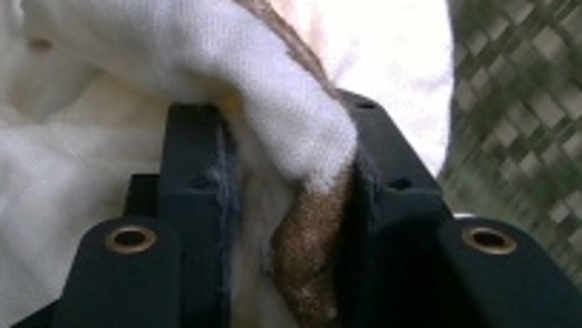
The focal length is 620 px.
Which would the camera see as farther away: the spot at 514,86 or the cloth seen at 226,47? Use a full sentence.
Looking at the spot at 514,86 and the cloth seen at 226,47, the one further back is the spot at 514,86.
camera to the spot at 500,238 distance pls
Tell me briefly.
The camera depth at the spot at 500,238 is 76 millimeters.
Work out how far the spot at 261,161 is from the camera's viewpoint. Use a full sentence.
The estimated depth of the spot at 261,161 from the camera is 92 millimeters.
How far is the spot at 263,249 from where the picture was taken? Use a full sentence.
The camera sees the spot at 263,249 at a depth of 91 millimeters.
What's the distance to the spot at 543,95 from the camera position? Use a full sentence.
The distance from the camera to the spot at 543,95 is 175 millimeters.
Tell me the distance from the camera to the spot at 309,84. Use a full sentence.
The z-distance from the camera to the spot at 309,84 is 88 millimeters.
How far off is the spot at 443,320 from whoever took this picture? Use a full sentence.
The spot at 443,320 lies at roughly 74 millimeters from the camera.
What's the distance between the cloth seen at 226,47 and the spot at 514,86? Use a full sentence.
Measured in 3D, the distance from the cloth seen at 226,47 to the spot at 514,86 is 116 millimeters.
